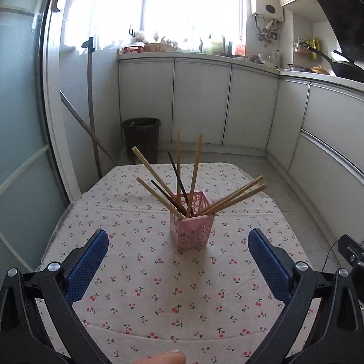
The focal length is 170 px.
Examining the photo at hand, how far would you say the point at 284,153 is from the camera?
1.08m

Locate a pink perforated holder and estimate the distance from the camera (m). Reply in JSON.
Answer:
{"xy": [192, 227], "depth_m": 0.307}

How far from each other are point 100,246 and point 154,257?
261 millimetres

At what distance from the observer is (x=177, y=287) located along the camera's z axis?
0.28 m

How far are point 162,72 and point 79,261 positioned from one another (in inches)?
49.34

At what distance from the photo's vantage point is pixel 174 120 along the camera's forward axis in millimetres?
1235

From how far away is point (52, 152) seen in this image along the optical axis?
363 mm

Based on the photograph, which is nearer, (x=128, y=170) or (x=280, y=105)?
(x=128, y=170)

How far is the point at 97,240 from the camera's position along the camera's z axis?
0.09 meters

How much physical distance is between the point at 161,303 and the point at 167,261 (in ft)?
0.30

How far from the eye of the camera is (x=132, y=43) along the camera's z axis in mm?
1156

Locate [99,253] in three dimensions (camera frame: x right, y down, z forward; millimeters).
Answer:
(-51, 44, 91)

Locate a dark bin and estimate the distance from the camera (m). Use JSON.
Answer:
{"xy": [141, 137], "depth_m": 1.012}

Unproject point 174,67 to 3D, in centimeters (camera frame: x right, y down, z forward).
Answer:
(-4.6, -79.0, 101.3)

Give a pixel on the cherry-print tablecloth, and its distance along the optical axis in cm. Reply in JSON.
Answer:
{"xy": [150, 293], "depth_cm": 26.0}

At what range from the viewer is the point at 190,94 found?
1124mm

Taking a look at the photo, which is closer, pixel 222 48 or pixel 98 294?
pixel 98 294

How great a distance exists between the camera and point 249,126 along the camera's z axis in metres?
1.26

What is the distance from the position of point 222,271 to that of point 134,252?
18.6 cm

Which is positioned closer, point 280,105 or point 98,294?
point 98,294
